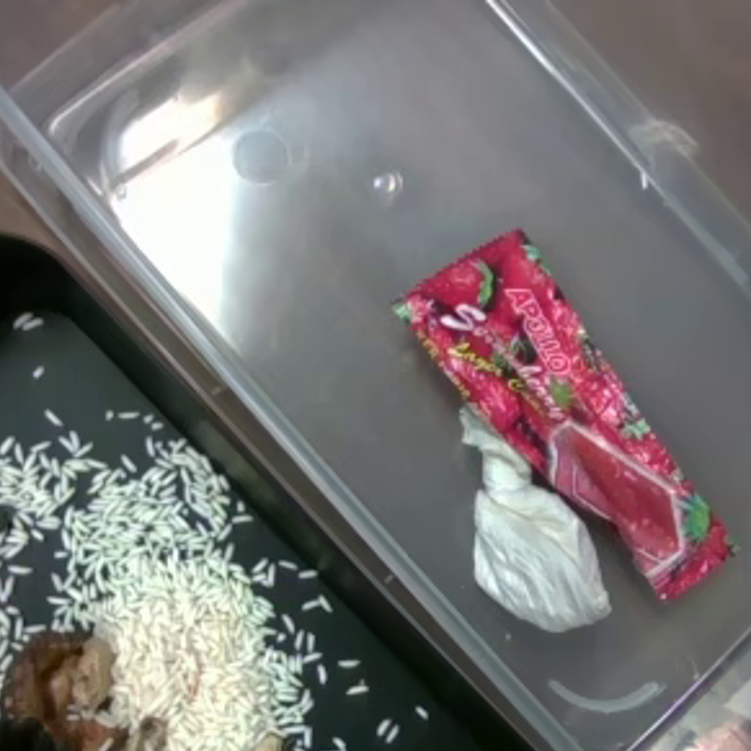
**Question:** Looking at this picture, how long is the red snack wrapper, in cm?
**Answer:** ~13.4 centimeters

